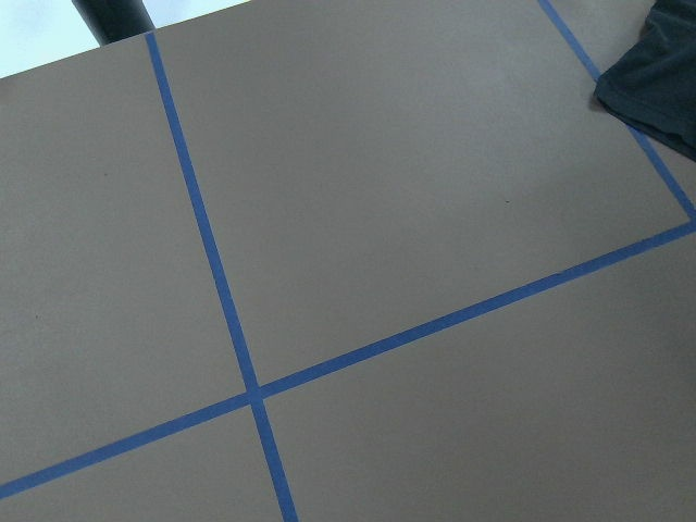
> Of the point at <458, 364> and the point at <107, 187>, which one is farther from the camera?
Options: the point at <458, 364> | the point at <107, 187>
the point at <107, 187>
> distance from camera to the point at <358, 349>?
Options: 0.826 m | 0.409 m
0.409 m
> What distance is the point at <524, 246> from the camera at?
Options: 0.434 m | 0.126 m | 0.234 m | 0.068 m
0.434 m
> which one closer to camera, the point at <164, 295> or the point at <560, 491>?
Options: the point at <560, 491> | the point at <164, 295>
the point at <560, 491>
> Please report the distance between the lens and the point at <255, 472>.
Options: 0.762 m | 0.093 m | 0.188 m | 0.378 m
0.378 m
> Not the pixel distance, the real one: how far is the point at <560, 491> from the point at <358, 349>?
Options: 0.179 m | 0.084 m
0.179 m
